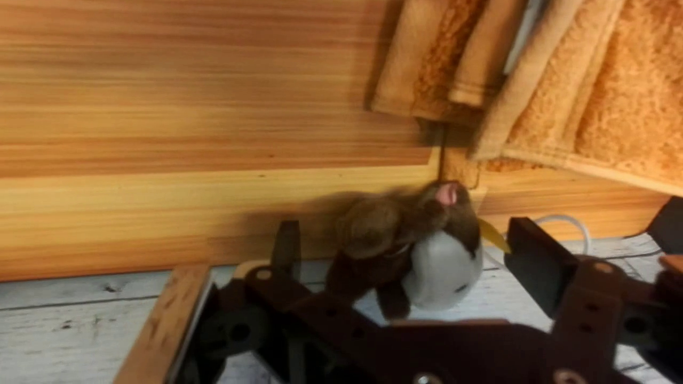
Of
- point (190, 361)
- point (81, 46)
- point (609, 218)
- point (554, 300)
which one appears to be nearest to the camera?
point (190, 361)

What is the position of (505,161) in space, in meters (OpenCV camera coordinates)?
(0.060, -0.012, 0.143)

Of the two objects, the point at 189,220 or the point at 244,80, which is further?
the point at 189,220

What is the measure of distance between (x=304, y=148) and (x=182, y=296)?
0.062m

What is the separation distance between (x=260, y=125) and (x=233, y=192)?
0.094 ft

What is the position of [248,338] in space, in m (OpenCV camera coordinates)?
(-0.027, 0.043, 0.115)

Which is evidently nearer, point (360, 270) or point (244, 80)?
point (244, 80)

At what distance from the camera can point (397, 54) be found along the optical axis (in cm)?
11.7

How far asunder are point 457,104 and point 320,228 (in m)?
0.071

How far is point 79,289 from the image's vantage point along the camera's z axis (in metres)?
0.151

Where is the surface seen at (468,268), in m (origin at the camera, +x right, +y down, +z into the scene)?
(0.047, 0.028, 0.143)

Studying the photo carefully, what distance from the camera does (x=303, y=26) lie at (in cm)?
11.3

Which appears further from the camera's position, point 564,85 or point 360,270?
point 360,270

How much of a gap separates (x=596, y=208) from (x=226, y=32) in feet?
0.568

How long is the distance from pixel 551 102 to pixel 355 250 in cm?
7.9

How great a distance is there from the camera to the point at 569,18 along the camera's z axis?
0.101 meters

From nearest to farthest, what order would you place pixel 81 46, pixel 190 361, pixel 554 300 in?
pixel 190 361, pixel 81 46, pixel 554 300

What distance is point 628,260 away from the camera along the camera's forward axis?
18.8 cm

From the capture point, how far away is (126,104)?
118 millimetres

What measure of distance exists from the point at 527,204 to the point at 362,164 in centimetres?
8.0

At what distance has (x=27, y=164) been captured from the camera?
0.406ft

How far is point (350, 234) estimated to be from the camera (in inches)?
5.56

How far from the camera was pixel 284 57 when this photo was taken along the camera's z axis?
11.7cm
